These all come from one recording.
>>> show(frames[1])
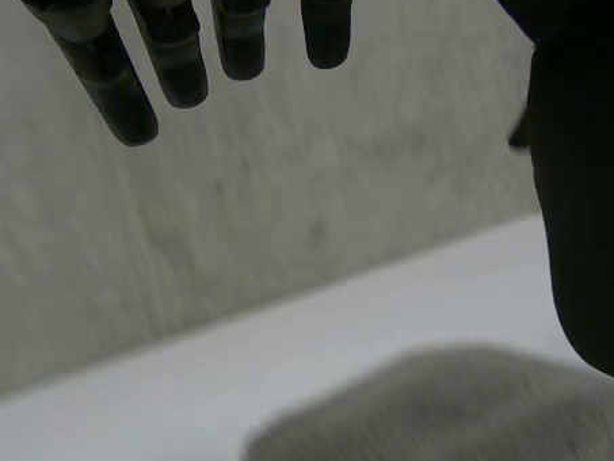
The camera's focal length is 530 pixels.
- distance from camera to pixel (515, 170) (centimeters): 85.5
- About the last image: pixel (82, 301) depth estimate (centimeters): 55.2
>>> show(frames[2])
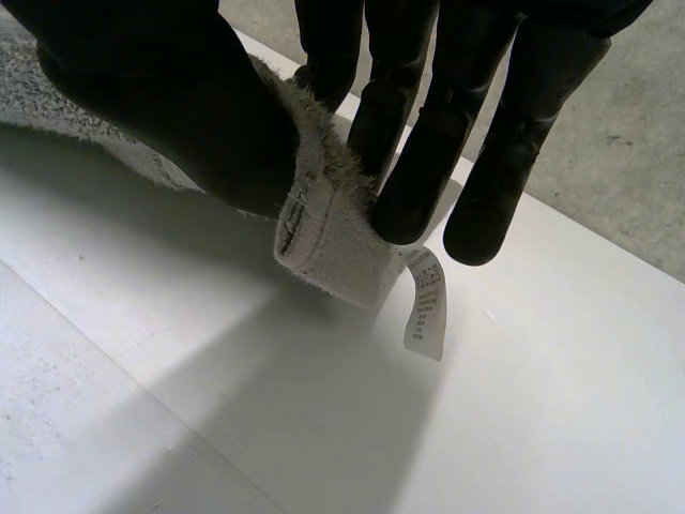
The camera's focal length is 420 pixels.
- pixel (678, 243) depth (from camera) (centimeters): 51.5
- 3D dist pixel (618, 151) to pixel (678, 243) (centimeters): 13.6
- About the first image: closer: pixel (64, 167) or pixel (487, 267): pixel (64, 167)
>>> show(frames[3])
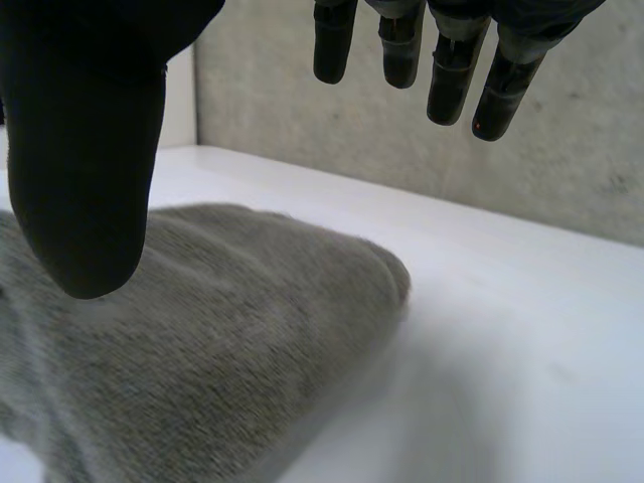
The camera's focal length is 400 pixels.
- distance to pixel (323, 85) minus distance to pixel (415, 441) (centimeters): 48.8
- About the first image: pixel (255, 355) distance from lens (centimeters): 49.4
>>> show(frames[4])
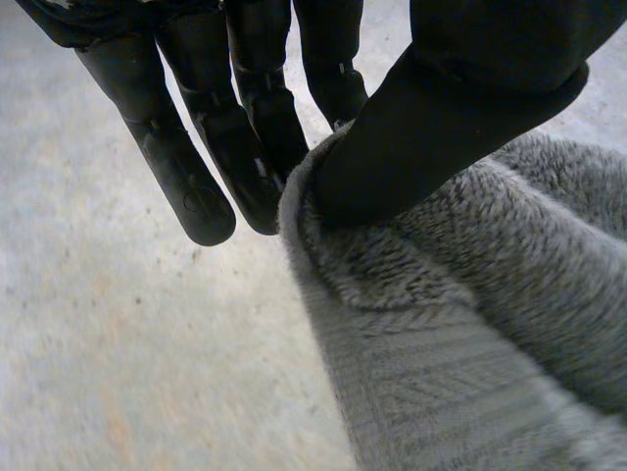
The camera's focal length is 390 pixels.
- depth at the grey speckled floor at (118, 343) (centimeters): 51.0
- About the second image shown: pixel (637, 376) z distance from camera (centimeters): 32.7
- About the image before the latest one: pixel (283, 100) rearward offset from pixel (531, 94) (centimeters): 23.1
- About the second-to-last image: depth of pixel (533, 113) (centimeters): 51.8
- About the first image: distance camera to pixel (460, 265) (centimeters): 67.4
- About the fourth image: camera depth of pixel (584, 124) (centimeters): 67.5
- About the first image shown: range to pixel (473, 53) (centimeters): 79.3
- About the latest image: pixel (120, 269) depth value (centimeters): 56.5
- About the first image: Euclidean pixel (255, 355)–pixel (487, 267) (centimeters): 31.6
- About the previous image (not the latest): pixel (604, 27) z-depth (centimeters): 45.5
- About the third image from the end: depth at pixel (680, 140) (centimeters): 48.1
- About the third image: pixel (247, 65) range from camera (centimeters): 77.1
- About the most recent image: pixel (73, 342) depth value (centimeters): 50.8
